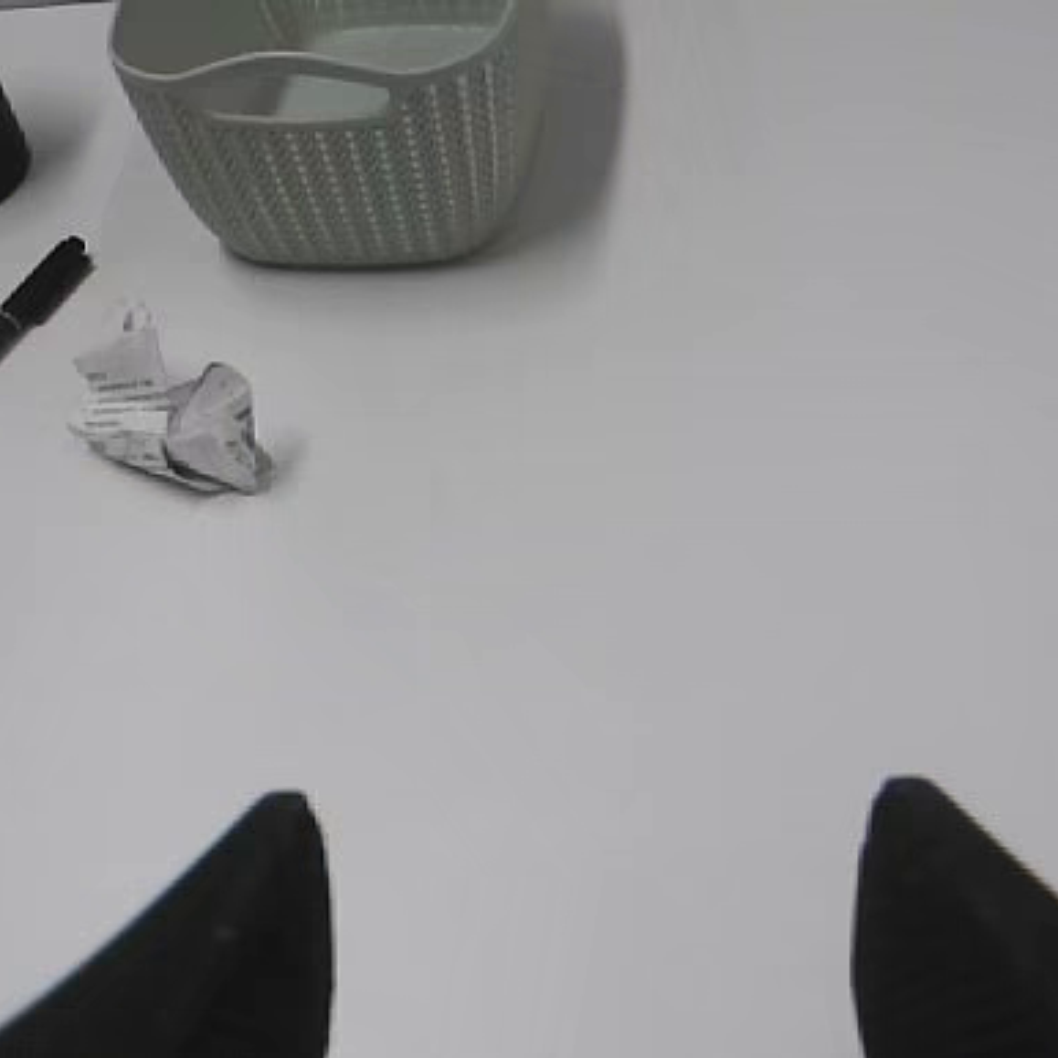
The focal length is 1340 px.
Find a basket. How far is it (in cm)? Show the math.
Location: (327, 124)
Edges: (149, 135), (535, 135)
Size in the image = 535 - 149 = 386 px
Physical size ~ 14.1 cm
Depth = focal length * physical size / size in the image = 1340 * 14.1 / 386 = 48.9 cm
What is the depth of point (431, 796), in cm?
39.0
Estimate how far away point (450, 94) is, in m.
0.464
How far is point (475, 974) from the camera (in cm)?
35.6
